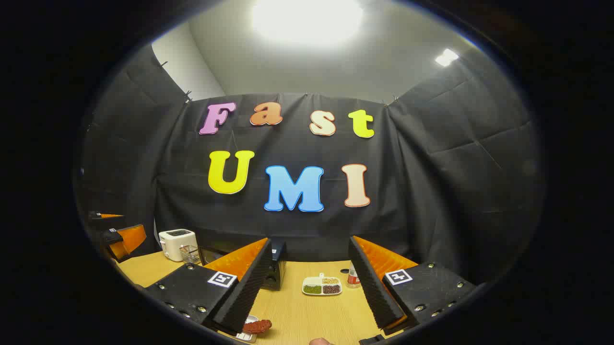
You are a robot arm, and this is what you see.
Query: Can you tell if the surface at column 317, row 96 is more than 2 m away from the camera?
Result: No
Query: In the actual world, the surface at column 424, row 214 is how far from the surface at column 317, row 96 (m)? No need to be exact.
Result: 1.19 m
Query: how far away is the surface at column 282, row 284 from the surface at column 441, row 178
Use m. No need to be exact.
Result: 0.98 m
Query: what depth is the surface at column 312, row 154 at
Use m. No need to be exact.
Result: 0.90 m
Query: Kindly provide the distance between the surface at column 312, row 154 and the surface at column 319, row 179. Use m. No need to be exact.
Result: 0.18 m
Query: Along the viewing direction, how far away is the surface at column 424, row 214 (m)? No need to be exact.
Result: 0.68 m
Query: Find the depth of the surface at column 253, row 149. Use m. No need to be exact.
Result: 0.89 m
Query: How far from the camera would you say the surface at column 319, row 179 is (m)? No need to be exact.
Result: 0.86 m
